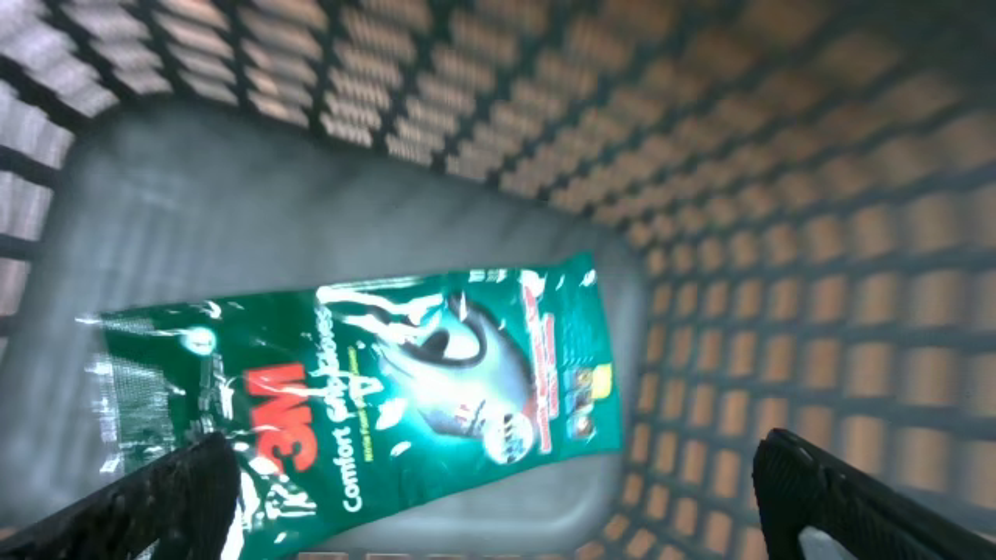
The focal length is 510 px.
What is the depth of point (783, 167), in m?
0.247
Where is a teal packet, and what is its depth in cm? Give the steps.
Position in the image: (392, 389)
Opposite edges: (113, 443), (613, 384)
Size in pixels = √((613 - 113)² + (443 - 384)²) = 503 px
Actual size ≈ 28.7 cm
Depth = focal length × actual size / size in pixels = 510 × 28.7 / 503 = 29.1 cm
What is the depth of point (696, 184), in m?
0.278
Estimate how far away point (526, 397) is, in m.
0.325
